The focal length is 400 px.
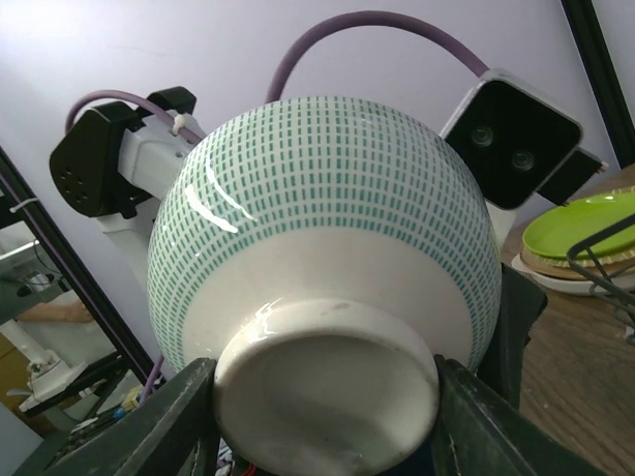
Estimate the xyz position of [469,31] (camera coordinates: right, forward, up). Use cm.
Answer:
(26.9, 70.8, 36.6)

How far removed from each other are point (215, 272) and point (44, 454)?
147.08 inches

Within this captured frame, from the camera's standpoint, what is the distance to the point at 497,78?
151 millimetres

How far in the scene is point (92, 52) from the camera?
0.68 metres

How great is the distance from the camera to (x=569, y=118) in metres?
0.15

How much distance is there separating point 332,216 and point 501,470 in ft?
0.17

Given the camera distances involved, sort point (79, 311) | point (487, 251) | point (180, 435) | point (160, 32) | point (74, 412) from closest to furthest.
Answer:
point (180, 435) < point (487, 251) < point (160, 32) < point (79, 311) < point (74, 412)

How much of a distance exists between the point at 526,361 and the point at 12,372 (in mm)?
3935

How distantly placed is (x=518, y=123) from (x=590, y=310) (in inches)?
14.94

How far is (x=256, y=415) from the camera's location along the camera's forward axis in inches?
3.38

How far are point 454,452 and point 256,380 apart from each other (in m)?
0.04

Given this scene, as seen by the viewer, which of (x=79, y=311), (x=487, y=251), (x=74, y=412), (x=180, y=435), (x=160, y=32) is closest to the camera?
(x=180, y=435)

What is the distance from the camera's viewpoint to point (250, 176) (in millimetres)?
90

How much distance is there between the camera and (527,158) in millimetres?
159

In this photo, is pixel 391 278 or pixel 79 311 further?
pixel 79 311

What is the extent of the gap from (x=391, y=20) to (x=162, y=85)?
623 millimetres

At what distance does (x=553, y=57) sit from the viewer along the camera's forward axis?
0.73 m

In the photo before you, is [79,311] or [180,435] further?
[79,311]

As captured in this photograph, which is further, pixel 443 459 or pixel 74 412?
pixel 74 412

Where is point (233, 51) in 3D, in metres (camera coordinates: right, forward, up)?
(-0.145, 0.691, 0.321)

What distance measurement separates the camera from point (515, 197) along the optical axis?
0.17 meters

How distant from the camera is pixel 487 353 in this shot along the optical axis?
118mm

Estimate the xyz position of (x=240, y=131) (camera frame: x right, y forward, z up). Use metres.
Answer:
(-0.019, 0.101, 0.026)
